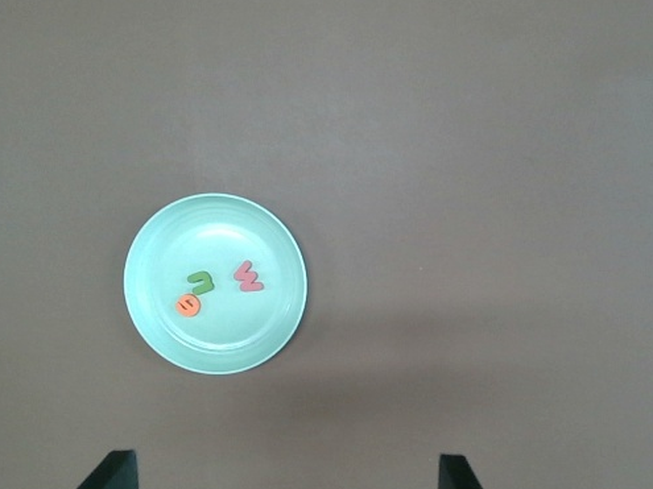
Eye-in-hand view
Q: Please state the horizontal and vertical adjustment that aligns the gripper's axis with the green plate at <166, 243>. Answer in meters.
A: 0.16 left, 0.05 up
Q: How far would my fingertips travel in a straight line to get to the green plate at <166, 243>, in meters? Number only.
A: 0.45
